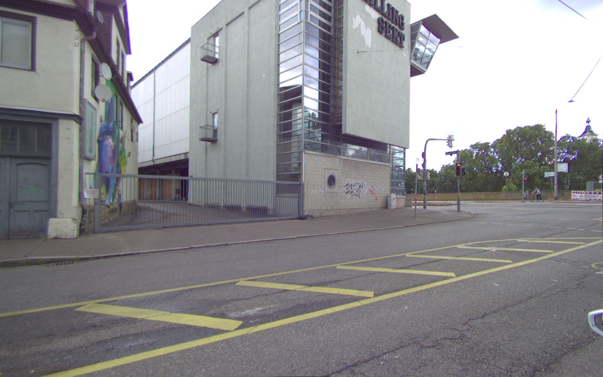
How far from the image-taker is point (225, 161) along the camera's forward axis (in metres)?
23.2

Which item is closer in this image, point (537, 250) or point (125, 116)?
point (537, 250)

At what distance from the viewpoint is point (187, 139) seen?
2755cm

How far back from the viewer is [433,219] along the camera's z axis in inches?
624

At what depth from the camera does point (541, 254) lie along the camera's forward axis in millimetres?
7147

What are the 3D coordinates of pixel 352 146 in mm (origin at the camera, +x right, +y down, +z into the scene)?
(3285, -2881, 20886)

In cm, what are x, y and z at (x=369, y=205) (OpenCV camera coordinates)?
(478, 105, 2246)

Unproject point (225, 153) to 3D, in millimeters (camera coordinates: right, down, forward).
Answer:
(-5831, -2700, 23195)

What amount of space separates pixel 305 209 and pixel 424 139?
14.3 m

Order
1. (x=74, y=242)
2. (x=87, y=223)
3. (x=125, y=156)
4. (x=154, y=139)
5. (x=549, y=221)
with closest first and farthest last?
(x=74, y=242), (x=87, y=223), (x=549, y=221), (x=125, y=156), (x=154, y=139)

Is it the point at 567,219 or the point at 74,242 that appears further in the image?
the point at 567,219

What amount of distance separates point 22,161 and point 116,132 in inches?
307

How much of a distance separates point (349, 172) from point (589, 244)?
13607 mm

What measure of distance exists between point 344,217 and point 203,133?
587 inches

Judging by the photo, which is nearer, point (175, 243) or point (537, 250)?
point (537, 250)

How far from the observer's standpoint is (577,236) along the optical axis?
9.48 meters

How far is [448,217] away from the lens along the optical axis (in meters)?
16.6

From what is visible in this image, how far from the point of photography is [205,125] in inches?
1000

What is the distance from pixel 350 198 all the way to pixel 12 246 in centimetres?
1678

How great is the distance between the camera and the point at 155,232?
1033 cm

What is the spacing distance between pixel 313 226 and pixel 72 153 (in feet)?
28.2

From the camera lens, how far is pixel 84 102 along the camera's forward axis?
10472 millimetres

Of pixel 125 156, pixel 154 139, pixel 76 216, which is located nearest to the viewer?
pixel 76 216
